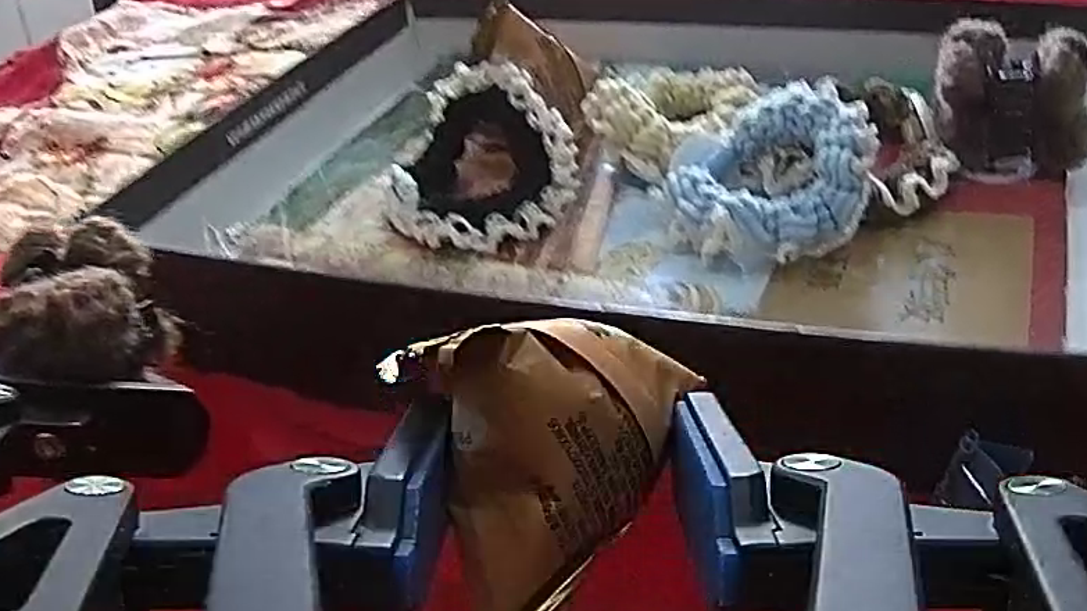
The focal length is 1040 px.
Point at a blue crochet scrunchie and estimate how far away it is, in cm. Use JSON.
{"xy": [785, 186], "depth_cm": 30.3}
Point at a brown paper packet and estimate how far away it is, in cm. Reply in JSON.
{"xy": [561, 411], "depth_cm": 12.4}
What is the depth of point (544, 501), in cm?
12.3
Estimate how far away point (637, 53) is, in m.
0.42
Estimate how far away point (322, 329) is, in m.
0.25
